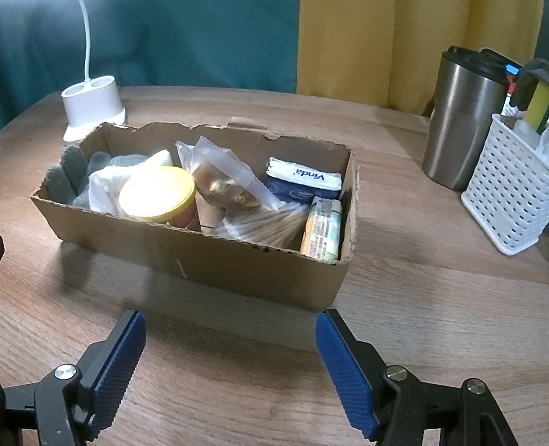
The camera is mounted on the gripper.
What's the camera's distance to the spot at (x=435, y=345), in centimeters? 19.3 cm.
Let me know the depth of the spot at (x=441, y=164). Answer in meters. 0.320 m.
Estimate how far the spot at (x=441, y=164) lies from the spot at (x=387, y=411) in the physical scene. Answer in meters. 0.334 m.
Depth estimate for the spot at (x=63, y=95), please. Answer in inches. 13.6 in.
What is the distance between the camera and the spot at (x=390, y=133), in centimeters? 42.0 cm.
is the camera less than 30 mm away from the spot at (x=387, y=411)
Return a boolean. False
